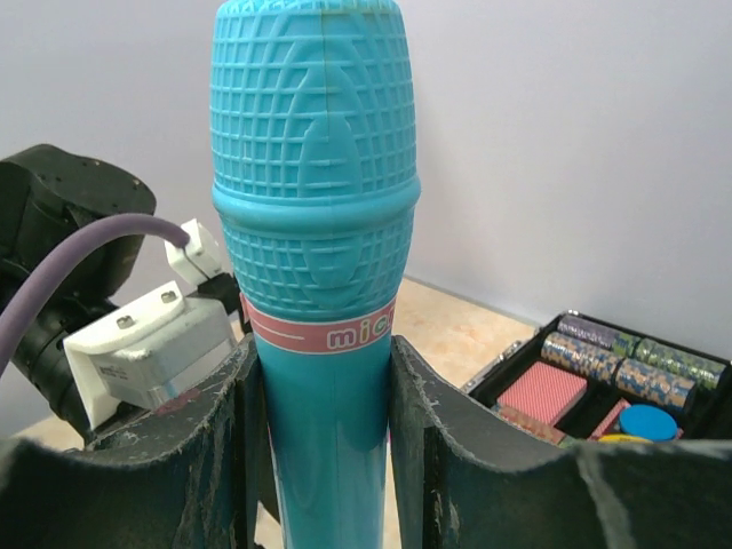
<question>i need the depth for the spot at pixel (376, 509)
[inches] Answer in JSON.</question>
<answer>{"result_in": 5.6}</answer>
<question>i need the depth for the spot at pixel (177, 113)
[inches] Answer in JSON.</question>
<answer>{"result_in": 29.2}</answer>
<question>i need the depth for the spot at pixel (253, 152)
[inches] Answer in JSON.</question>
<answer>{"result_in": 3.6}</answer>
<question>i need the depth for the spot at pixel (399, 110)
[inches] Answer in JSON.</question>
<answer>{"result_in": 3.8}</answer>
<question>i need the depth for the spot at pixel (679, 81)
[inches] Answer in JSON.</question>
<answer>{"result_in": 19.3}</answer>
